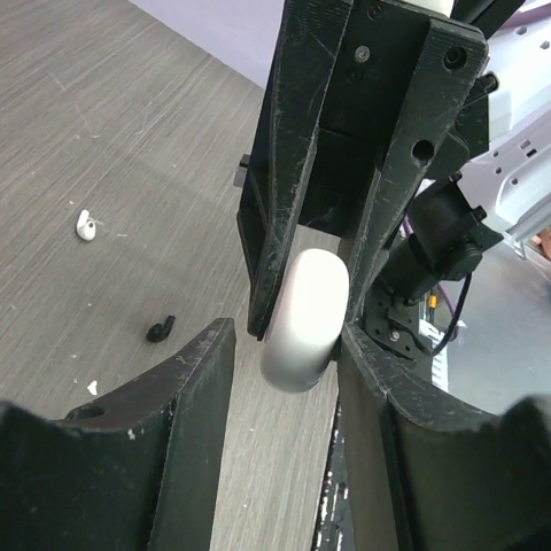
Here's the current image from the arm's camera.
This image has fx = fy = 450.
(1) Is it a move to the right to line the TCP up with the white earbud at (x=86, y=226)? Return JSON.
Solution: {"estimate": false}
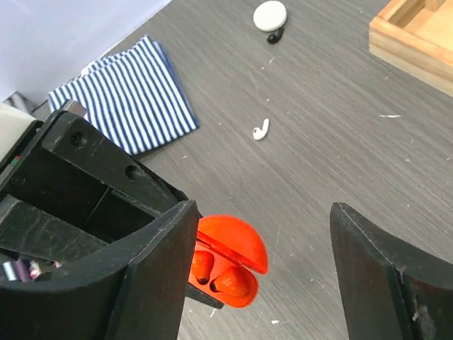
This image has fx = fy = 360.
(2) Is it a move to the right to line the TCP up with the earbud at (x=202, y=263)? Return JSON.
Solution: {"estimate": false}
